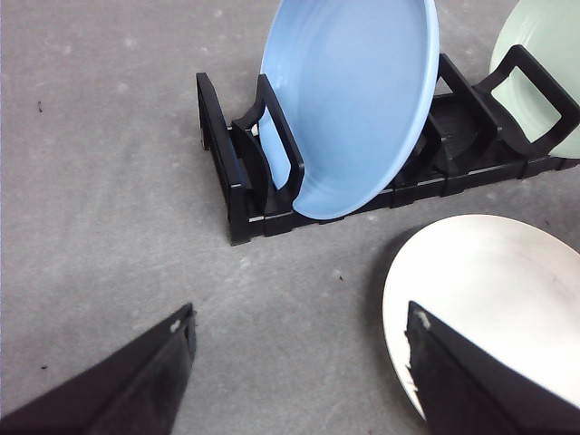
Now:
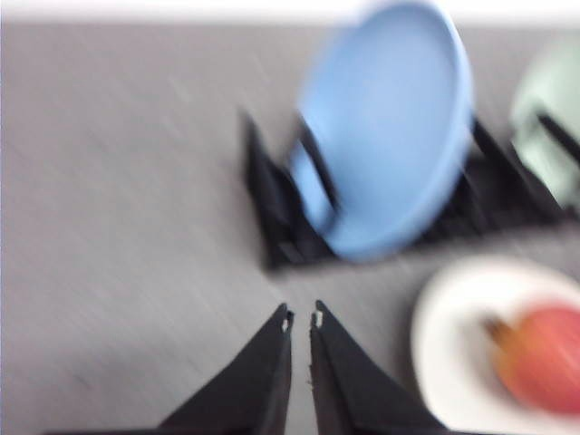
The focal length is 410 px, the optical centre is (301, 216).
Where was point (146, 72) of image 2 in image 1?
[84, 21]
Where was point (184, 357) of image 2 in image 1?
hidden
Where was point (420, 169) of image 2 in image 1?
[388, 128]
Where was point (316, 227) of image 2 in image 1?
[282, 190]
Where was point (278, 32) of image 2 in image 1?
out of view
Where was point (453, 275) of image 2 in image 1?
[426, 229]
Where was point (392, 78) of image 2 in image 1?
[355, 22]
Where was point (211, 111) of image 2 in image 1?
[162, 63]
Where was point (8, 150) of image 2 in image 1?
out of view
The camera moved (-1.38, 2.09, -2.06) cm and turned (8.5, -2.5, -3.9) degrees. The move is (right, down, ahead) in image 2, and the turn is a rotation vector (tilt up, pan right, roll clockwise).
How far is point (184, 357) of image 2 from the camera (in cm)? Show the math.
In image 1: hidden, so can't triangulate
Depth by eye ≈ 30.6 cm
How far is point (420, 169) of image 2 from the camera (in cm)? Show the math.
In image 1: (388, 128)
Lens distortion: small
Corrected for the turn = (388, 128) rotated by (-8.5, 2.5, 3.9) degrees = (409, 196)
Disparity in y = 196 − 169 = 27 px
Pixels from centre = 196 − 216 = -20 px
Depth = (focal length × move down − pixels from centre × move ahead) ÷ disparity = (410 × 2.09 − (-20) × (-2.06)) ÷ 27 = (856.9 − 41.2) ÷ 27 = 815.7 ÷ 27 = 30.2 cm
